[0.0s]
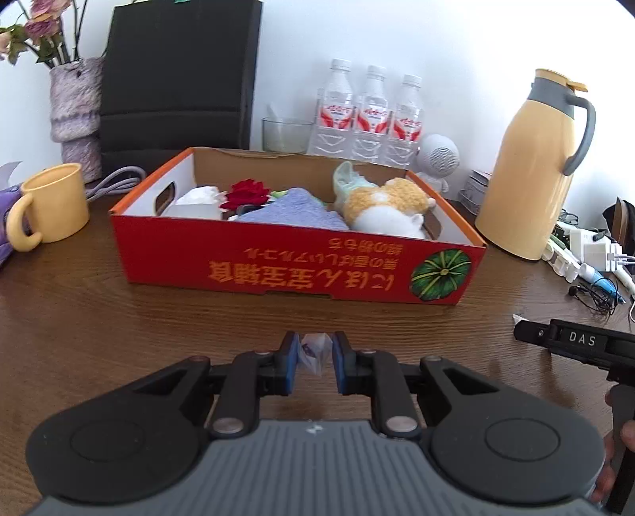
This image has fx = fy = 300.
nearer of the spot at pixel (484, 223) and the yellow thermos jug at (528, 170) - the yellow thermos jug at (528, 170)
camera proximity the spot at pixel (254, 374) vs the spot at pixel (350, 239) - the spot at pixel (254, 374)
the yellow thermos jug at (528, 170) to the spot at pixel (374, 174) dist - 0.247 m
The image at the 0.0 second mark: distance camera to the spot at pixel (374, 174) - 0.423 m
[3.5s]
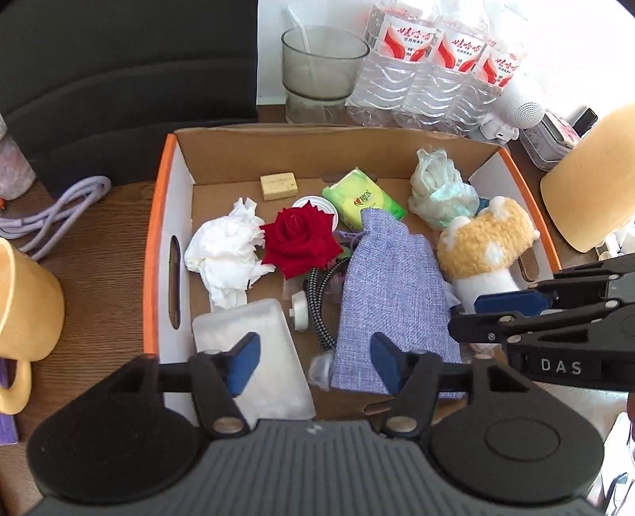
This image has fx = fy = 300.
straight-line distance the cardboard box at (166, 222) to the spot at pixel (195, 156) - 0.078 m
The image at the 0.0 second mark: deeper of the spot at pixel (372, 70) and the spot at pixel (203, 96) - the spot at pixel (372, 70)
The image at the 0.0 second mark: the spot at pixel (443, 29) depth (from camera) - 0.386 m
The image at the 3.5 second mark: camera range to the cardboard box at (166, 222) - 0.185 m
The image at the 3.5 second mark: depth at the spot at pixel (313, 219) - 0.216 m
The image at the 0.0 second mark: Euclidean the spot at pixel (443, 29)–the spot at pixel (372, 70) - 0.189 m
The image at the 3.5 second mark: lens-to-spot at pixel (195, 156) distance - 0.229 m
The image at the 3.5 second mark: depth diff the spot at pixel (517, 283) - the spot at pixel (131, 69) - 0.105 m
